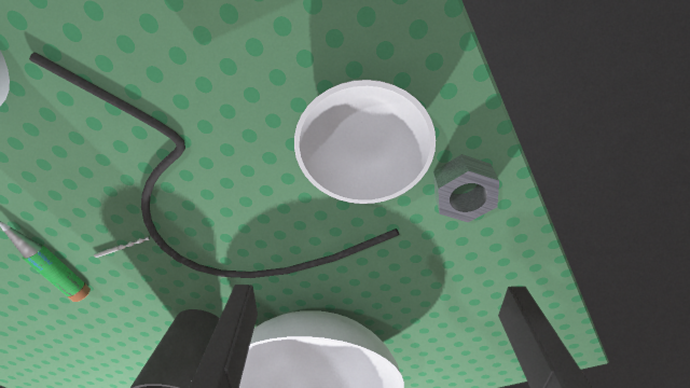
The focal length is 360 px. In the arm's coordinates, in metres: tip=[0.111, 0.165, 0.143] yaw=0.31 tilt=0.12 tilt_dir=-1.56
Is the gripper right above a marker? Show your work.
Marker: pixel (47, 265)
Going straight down, the gripper lands at: (370, 94)
Offset right in the picture ≈ -0.268 m
Offset up in the picture ≈ -0.159 m
Picture right, in the arm's axes = (cos(yaw), sin(yaw)) = (cos(0.31), sin(0.31)) = (0.952, 0.305)
Picture up, in the arm's axes = (-sin(yaw), cos(yaw)) = (-0.305, 0.952)
Move = offset right × picture right + offset up × picture up = -0.268 × (0.952, 0.305) + (-0.159) × (-0.305, 0.952) = (-0.207, -0.233) m
Target = tip + move = (0.111, 0.165) + (-0.207, -0.233) = (-0.096, -0.068) m
Length of the move = √((-0.207)² + (-0.233)²) = 0.312 m
Lined up (within 0.02 m)? 0.312 ≥ 0.02, so no
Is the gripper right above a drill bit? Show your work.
Drill bit: pixel (120, 247)
Going straight down, the gripper lands at: (370, 94)
Offset right in the picture ≈ -0.206 m
Offset up in the picture ≈ -0.144 m
Picture right, in the arm's axes = (cos(yaw), sin(yaw)) = (cos(0.31), sin(0.31)) = (0.952, 0.305)
Picture up, in the arm's axes = (-sin(yaw), cos(yaw)) = (-0.305, 0.952)
Move = offset right × picture right + offset up × picture up = -0.206 × (0.952, 0.305) + (-0.144) × (-0.305, 0.952) = (-0.152, -0.200) m
Target = tip + move = (0.111, 0.165) + (-0.152, -0.200) = (-0.041, -0.035) m
Length of the move = √((-0.152)² + (-0.200)²) = 0.251 m
Lined up (within 0.02 m)? 0.251 ≥ 0.02, so no
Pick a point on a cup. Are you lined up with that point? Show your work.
Cup: pixel (178, 351)
Going straight down, the gripper lands at: (370, 94)
Offset right in the picture ≈ -0.160 m
Offset up in the picture ≈ -0.228 m
Picture right, in the arm's axes = (cos(yaw), sin(yaw)) = (cos(0.31), sin(0.31)) = (0.952, 0.305)
Picture up, in the arm's axes = (-sin(yaw), cos(yaw)) = (-0.305, 0.952)
Move = offset right × picture right + offset up × picture up = -0.160 × (0.952, 0.305) + (-0.228) × (-0.305, 0.952) = (-0.083, -0.266) m
Target = tip + move = (0.111, 0.165) + (-0.083, -0.266) = (0.028, -0.101) m
Length of the move = √((-0.083)² + (-0.266)²) = 0.279 m
Lined up (within 0.02 m)? 0.279 ≥ 0.02, so no
